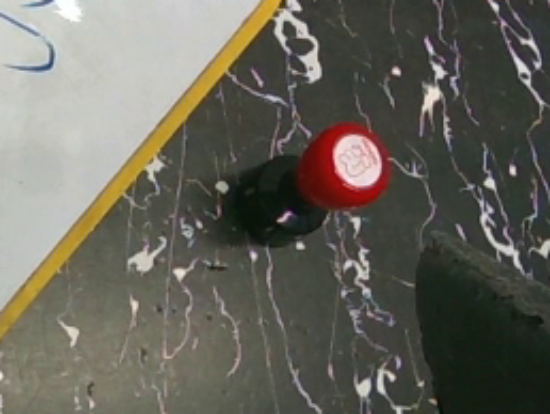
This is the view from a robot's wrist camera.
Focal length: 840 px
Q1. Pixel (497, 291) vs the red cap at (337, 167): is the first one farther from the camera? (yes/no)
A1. no

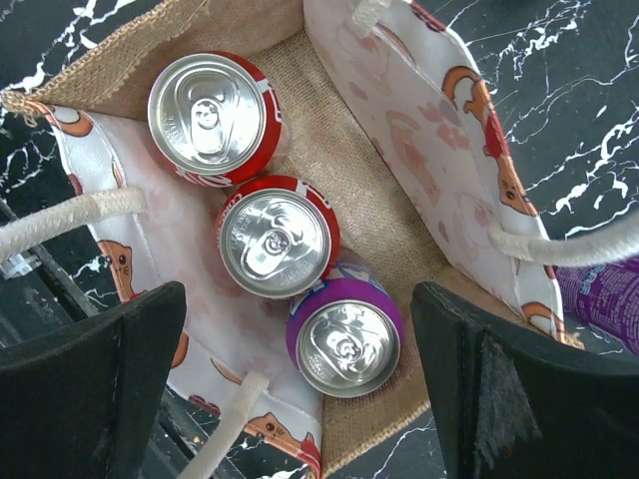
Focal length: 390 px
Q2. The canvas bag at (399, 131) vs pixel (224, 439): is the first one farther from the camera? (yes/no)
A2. yes

